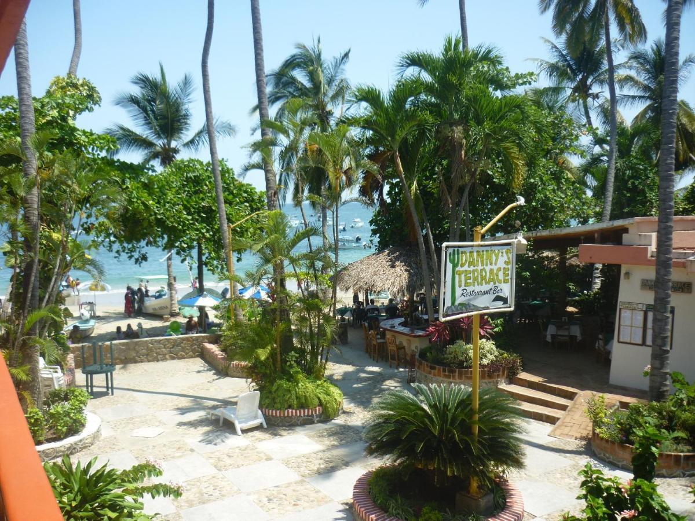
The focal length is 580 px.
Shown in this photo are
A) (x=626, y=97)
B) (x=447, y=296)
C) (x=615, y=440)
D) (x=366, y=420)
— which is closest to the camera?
(x=447, y=296)

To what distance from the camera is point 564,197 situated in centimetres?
1877

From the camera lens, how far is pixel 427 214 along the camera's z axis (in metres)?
18.7

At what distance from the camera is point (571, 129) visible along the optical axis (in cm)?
2069

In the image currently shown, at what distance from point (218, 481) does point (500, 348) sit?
772cm

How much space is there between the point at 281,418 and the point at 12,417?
28.2 ft

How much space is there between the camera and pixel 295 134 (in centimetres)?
1379

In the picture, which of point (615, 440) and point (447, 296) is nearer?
point (447, 296)

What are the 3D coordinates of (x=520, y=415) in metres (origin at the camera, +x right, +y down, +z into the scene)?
(2.18, 1.95, 7.34)

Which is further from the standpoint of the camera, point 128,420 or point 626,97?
point 626,97

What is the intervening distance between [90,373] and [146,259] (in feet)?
29.1

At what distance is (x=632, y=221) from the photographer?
11.7 meters

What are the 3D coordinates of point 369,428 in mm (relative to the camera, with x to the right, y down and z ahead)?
(286, 2153, 7496)

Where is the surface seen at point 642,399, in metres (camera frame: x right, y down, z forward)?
(5.67, 2.66, 11.21)

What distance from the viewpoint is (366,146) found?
1437 cm

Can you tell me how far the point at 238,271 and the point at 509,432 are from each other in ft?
215

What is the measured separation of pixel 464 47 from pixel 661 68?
15.7m

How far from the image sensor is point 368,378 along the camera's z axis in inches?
577

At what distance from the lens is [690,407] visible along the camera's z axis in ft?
30.2

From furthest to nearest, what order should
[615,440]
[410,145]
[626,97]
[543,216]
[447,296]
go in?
1. [626,97]
2. [543,216]
3. [410,145]
4. [615,440]
5. [447,296]

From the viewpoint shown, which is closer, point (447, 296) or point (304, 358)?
point (447, 296)

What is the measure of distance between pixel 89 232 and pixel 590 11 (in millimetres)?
19578

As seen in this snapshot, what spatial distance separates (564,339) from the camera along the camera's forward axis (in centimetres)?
1595
